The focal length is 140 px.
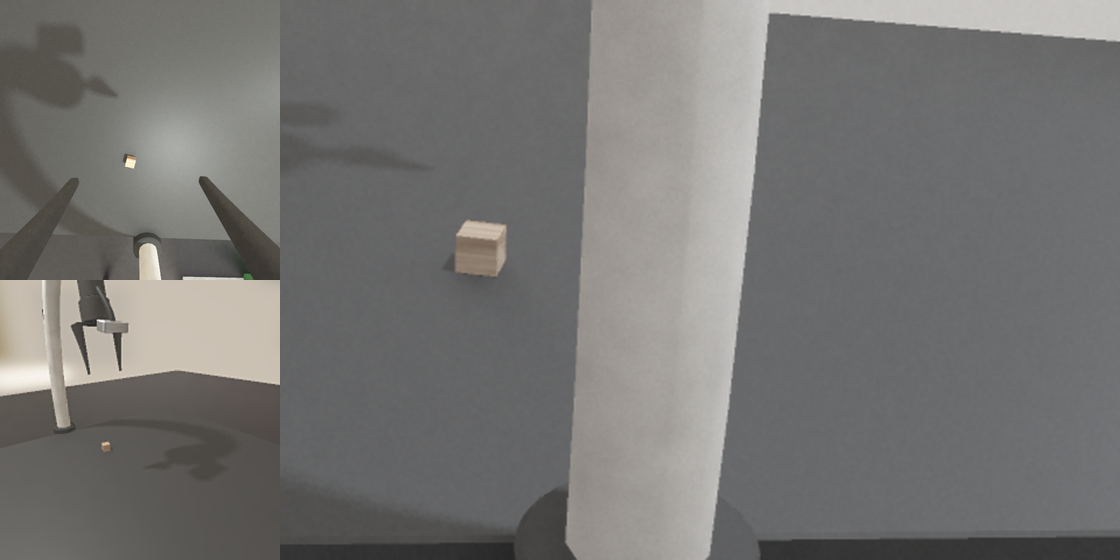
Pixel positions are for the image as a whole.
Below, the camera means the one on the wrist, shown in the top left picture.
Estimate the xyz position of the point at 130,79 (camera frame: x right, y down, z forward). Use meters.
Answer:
(-0.023, -0.152, 0.350)

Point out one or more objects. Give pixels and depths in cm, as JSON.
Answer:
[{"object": "cube", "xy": [130, 161], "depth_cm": 36.5}]

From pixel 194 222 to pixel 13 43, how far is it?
677 mm

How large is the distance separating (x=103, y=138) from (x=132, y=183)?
0.153 meters

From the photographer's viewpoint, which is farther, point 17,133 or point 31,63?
point 17,133

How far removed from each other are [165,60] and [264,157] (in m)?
0.385

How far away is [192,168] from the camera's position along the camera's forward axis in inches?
15.73

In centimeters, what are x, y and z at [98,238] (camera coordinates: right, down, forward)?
(-35.1, 84.1, 119.3)

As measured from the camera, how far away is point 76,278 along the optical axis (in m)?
1.266

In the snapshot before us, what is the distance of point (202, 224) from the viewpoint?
435mm

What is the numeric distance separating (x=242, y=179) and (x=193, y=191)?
5.72 inches

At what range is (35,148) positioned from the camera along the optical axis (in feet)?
1.236

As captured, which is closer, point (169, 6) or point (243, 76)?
point (169, 6)

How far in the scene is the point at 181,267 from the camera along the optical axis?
1.274 metres

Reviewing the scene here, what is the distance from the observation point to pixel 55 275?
125.4 centimetres

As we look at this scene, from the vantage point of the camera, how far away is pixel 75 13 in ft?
1.051

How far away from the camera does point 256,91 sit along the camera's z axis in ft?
1.192

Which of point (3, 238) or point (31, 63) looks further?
point (3, 238)
